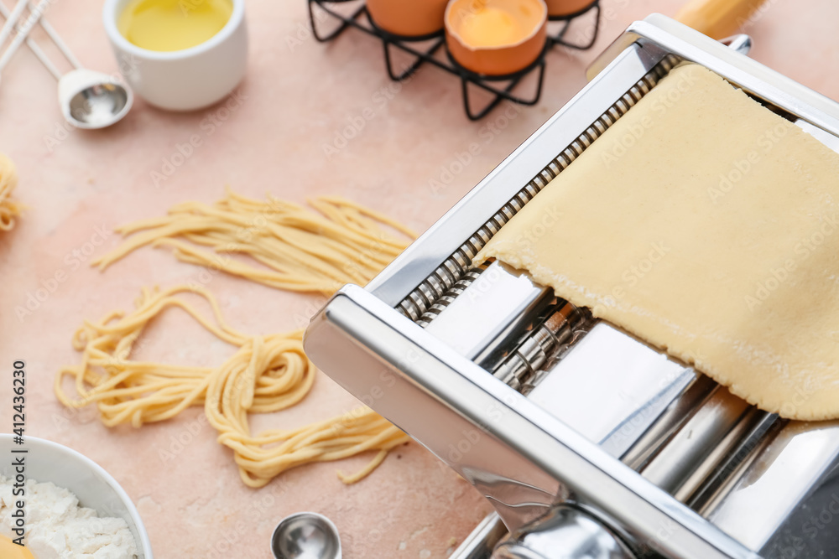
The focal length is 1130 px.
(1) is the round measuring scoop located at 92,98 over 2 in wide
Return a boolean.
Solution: false
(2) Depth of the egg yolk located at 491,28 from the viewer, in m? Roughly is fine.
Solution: About 0.54 m from the camera.
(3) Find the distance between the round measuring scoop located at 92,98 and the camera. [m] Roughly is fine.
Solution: It's roughly 0.59 m from the lens.
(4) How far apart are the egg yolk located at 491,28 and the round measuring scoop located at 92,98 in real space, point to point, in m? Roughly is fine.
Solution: My estimate is 0.21 m.
